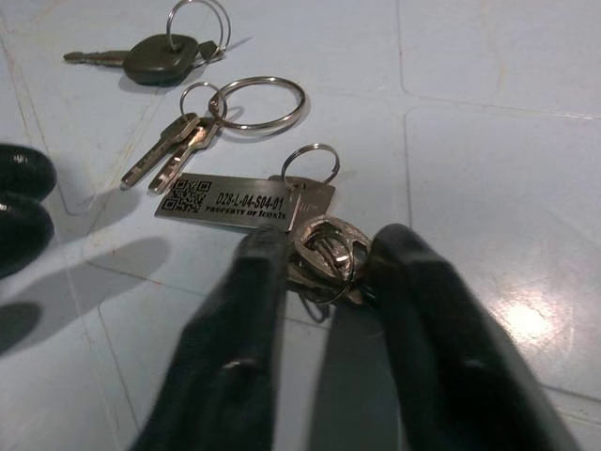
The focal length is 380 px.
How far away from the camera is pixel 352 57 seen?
0.173m

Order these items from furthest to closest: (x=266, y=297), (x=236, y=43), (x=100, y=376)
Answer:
(x=236, y=43) > (x=100, y=376) > (x=266, y=297)

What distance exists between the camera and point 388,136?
5.48 inches

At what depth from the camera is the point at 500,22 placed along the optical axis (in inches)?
7.08

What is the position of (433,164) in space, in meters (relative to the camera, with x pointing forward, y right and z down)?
(0.130, 0.046, -0.019)

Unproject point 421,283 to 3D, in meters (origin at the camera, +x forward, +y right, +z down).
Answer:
(0.079, 0.025, 0.013)

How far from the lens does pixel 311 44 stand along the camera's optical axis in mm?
182

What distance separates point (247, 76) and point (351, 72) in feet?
0.152

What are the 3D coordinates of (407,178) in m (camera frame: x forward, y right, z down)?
(0.127, 0.036, -0.014)

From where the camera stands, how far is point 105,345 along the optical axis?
0.330 ft

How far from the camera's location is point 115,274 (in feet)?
0.388

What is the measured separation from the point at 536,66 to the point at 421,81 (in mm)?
48

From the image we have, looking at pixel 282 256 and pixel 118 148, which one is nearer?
pixel 282 256

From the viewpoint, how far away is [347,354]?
0.315 ft

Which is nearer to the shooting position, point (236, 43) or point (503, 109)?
point (503, 109)

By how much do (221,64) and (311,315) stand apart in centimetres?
13.0

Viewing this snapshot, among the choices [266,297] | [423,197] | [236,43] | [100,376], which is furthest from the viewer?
[236,43]

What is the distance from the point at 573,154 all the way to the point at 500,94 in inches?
1.53

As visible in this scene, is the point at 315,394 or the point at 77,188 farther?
the point at 77,188

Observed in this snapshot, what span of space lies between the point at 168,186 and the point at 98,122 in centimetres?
5.5

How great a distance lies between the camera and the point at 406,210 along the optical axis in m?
0.122

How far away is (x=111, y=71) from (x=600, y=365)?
21.5 centimetres

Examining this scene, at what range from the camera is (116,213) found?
0.425 feet
